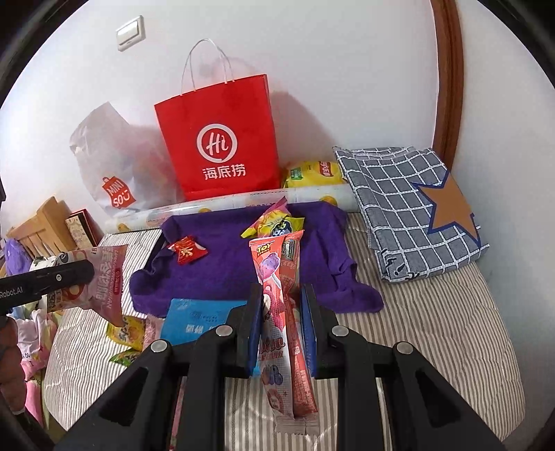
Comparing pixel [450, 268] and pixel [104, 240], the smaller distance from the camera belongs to pixel [450, 268].
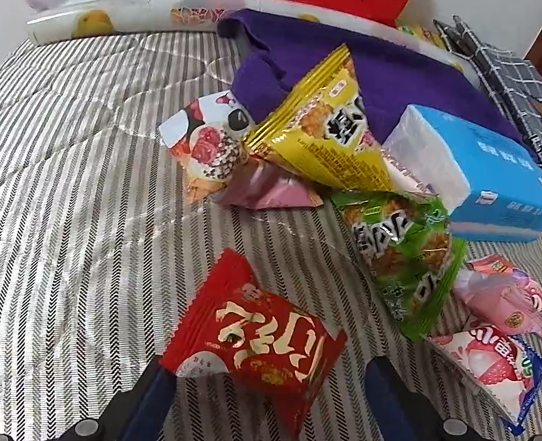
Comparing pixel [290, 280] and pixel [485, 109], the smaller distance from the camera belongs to pixel [290, 280].
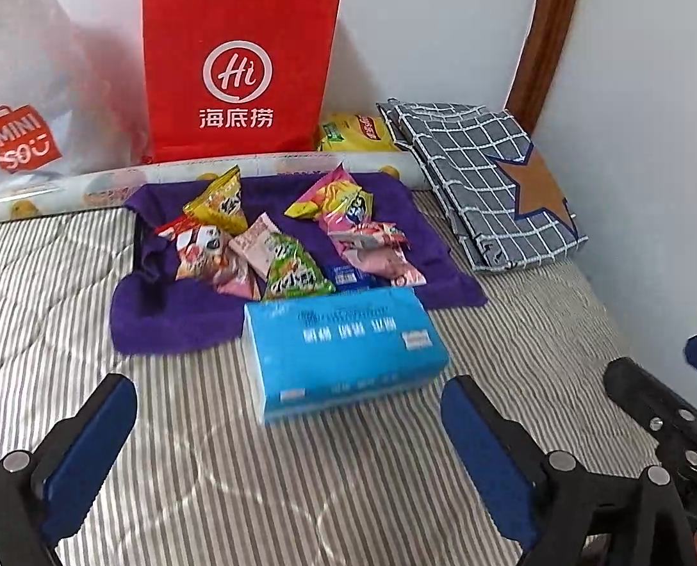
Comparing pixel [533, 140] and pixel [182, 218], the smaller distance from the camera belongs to pixel [182, 218].
